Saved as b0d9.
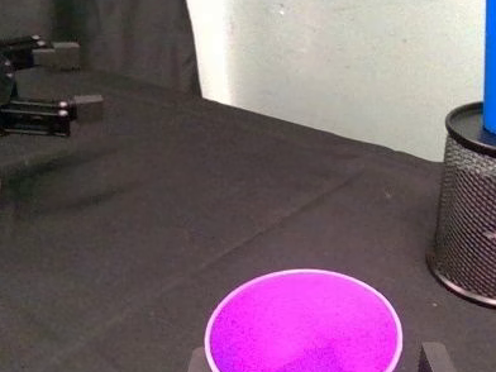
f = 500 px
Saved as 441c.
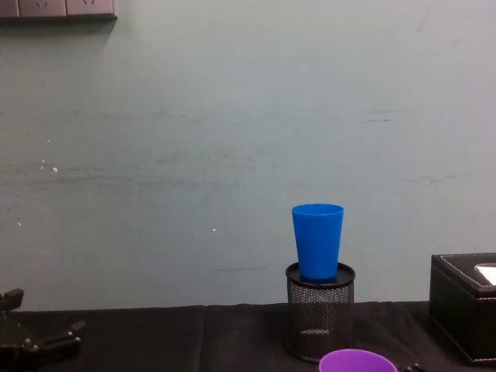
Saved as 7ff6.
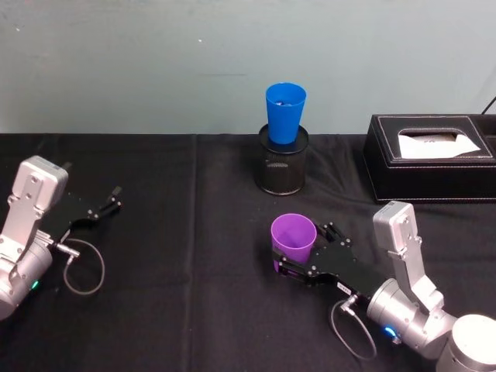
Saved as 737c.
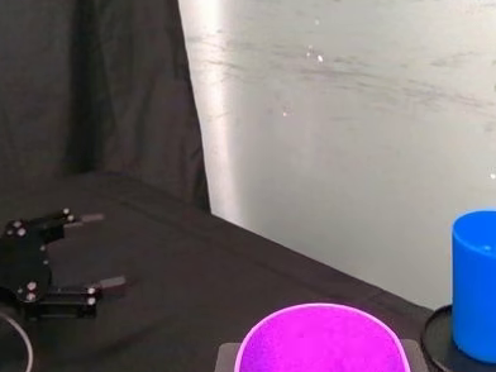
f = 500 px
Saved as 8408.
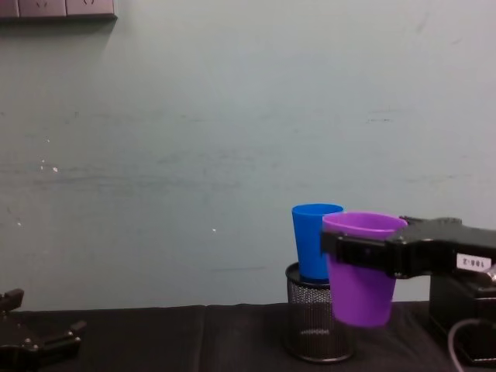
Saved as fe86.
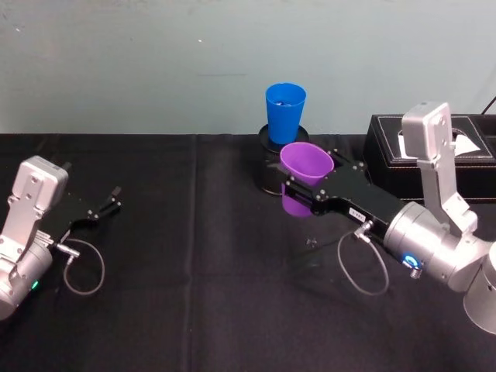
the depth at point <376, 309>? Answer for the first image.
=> 0.173 m
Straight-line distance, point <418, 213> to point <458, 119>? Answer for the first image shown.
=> 0.110 m
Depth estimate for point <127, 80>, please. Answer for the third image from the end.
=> 0.954 m
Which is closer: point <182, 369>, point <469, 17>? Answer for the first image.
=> Point <182, 369>
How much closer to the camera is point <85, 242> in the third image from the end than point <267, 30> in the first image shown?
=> 0.274 m
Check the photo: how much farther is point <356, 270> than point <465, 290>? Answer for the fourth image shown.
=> 0.672 m
